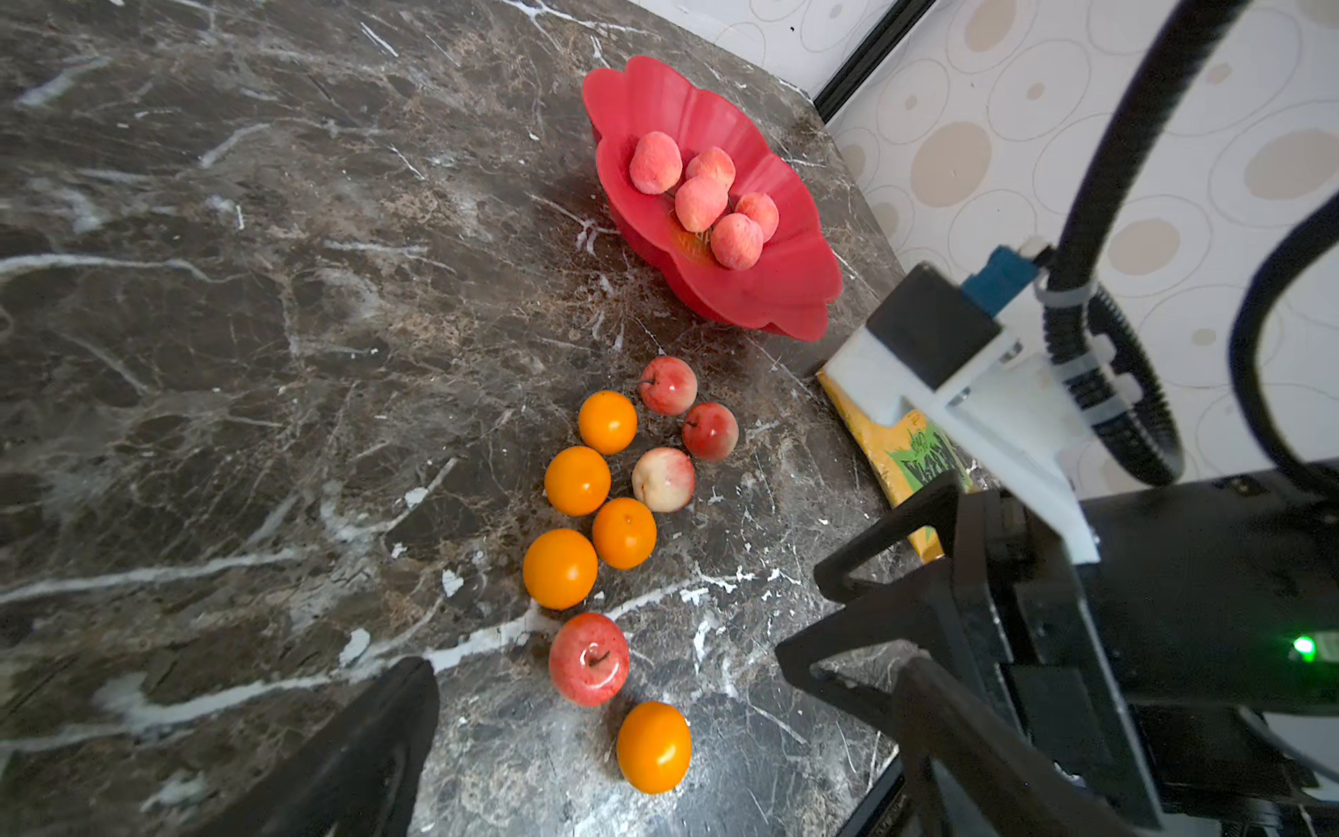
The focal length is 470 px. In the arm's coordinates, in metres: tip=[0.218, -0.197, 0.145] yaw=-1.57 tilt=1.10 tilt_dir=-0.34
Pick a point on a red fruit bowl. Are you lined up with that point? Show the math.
Red fruit bowl: pixel (789, 289)
Going straight down, the gripper lands at: (483, 699)
Offset right in the picture ≈ 0.207 m
Offset up in the picture ≈ 0.302 m
Picture right, in the arm's axes = (cos(yaw), sin(yaw)) = (cos(-1.57), sin(-1.57)) = (0.001, -1.000)
Picture up, in the arm's axes = (-sin(yaw), cos(yaw)) = (1.000, 0.001)
Move = offset right × picture right + offset up × picture up = 0.207 × (0.001, -1.000) + 0.302 × (1.000, 0.001) = (0.302, -0.207) m
New position = tip + move = (0.218, -0.197) + (0.302, -0.207) = (0.520, -0.404) m
Distance to move = √(0.302² + (-0.207)²) = 0.366 m
Lined up (within 0.02 m)? 0.366 ≥ 0.02, so no
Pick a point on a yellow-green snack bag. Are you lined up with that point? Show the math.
Yellow-green snack bag: pixel (904, 450)
Going straight down, the gripper lands at: (483, 699)
Offset right in the picture ≈ 0.330 m
Offset up in the picture ≈ 0.184 m
Picture right, in the arm's axes = (cos(yaw), sin(yaw)) = (cos(-1.57), sin(-1.57)) = (0.001, -1.000)
Picture up, in the arm's axes = (-sin(yaw), cos(yaw)) = (1.000, 0.001)
Move = offset right × picture right + offset up × picture up = 0.330 × (0.001, -1.000) + 0.184 × (1.000, 0.001) = (0.184, -0.330) m
New position = tip + move = (0.218, -0.197) + (0.184, -0.330) = (0.402, -0.527) m
Distance to move = √(0.184² + (-0.330)²) = 0.378 m
Lined up (within 0.02 m)? 0.378 ≥ 0.02, so no
